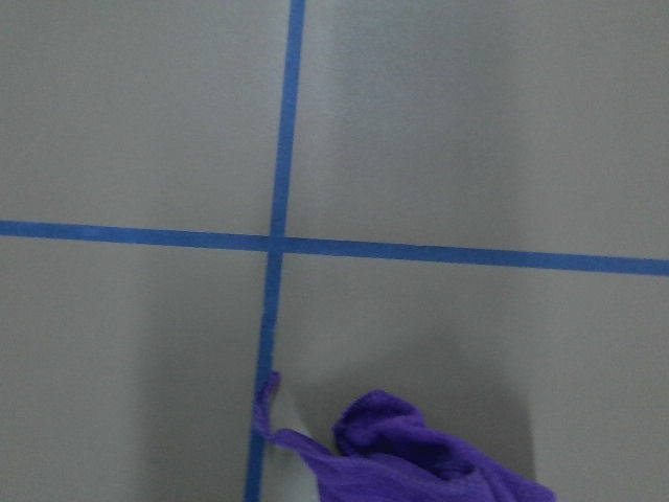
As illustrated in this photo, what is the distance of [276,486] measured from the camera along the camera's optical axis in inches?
11.61

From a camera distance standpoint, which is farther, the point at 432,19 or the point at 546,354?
the point at 432,19

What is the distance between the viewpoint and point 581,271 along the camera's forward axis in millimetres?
301

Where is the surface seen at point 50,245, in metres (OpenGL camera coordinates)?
(-0.185, 0.003, -0.313)

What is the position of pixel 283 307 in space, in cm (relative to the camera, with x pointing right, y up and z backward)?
(-3.3, -3.7, -30.5)

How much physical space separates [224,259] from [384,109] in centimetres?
14.2

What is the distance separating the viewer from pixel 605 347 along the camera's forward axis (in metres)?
0.296

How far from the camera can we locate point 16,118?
32.1 centimetres

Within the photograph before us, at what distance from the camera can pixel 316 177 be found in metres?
0.312

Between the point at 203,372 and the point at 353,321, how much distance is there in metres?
0.100

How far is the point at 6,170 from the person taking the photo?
0.318m

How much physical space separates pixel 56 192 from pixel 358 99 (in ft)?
0.676

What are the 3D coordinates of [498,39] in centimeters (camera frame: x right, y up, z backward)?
(10.6, 13.8, -31.6)

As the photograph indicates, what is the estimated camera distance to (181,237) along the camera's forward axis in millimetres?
311

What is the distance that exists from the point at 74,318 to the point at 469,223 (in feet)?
0.848

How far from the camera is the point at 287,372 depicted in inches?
11.85

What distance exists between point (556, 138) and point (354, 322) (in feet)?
0.572

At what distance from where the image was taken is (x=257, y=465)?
29.6cm

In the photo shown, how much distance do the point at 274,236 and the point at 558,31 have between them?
0.229 meters
